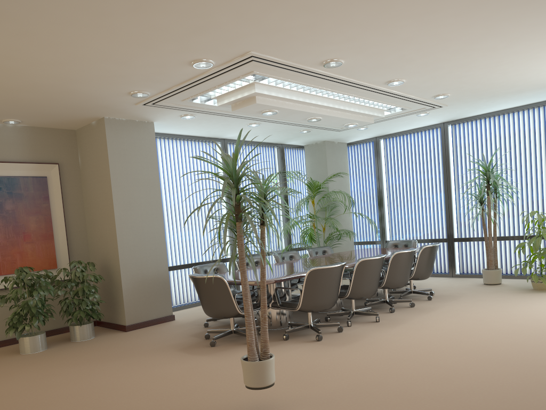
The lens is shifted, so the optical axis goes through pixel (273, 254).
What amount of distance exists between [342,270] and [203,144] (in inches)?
175

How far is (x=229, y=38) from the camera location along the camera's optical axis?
418 cm

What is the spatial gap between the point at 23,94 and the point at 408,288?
607 cm

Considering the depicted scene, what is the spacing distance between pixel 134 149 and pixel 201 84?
76.9 inches

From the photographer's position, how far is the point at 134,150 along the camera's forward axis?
6.87 metres

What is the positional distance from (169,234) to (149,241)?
1.21 meters

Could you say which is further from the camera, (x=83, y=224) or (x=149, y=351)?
(x=83, y=224)

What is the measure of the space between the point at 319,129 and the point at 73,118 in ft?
14.0

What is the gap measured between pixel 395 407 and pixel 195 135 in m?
6.40

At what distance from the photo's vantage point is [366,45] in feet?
15.2

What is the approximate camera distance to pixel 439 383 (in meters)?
3.75

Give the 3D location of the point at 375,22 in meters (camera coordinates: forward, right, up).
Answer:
(4.09, 0.89, 2.02)

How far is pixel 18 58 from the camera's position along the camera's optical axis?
4238 mm

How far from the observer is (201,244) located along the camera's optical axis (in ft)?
28.4

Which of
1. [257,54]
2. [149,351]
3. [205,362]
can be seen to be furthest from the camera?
[149,351]

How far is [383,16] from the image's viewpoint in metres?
3.97

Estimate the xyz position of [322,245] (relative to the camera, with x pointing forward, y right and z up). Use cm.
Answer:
(1049, 110, 21)

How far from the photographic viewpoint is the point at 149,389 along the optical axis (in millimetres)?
4194

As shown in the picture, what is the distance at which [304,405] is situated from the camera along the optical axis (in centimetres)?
353

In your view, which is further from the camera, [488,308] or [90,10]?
[488,308]

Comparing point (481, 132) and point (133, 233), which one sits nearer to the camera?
point (133, 233)

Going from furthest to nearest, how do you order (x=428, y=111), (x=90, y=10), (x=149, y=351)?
(x=428, y=111) > (x=149, y=351) > (x=90, y=10)

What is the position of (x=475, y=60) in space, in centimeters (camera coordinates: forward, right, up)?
(540, 232, 223)
